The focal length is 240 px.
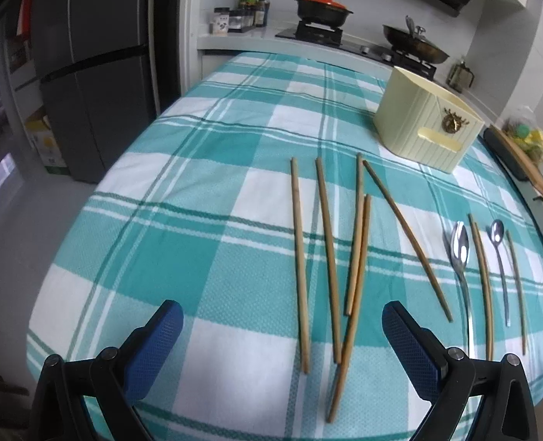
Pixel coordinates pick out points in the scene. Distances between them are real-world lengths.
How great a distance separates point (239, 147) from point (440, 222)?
0.901ft

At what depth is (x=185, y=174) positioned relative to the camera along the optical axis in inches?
9.75

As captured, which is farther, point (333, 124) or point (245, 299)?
point (333, 124)

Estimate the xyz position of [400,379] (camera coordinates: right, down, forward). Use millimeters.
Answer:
(101, 124, 135)

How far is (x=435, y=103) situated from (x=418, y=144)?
7.7 centimetres

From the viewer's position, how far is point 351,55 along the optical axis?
0.600m

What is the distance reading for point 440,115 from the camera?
0.842ft

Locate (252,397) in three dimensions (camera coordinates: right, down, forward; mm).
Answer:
(-14, 116, 124)

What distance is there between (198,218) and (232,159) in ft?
0.303

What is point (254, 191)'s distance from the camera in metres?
0.241

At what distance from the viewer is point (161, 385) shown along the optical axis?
0.393 ft

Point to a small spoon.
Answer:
(499, 257)

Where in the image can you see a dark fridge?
[88, 81]

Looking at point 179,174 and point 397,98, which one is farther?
point 397,98

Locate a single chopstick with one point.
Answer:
(520,288)

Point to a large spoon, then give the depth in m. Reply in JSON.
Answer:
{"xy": [459, 250], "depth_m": 0.206}

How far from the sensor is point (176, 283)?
0.171 metres

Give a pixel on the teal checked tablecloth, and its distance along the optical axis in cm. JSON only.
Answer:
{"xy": [192, 227], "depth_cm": 20.6}

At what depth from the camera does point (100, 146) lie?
92.6 cm

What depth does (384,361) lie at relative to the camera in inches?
5.73

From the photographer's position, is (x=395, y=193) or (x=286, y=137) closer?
(x=395, y=193)

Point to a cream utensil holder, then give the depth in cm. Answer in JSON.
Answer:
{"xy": [424, 129], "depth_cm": 28.3}

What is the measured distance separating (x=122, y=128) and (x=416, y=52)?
126.1cm
